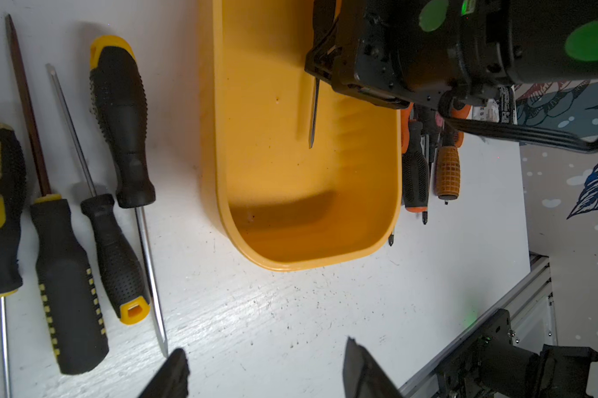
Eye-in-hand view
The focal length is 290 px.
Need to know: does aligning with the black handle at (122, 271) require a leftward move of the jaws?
yes
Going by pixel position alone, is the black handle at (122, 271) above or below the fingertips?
above
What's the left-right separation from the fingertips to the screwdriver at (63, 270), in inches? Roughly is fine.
4 to the left
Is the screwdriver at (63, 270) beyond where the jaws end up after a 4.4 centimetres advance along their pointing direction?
yes
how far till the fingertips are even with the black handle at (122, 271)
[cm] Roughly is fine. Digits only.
7
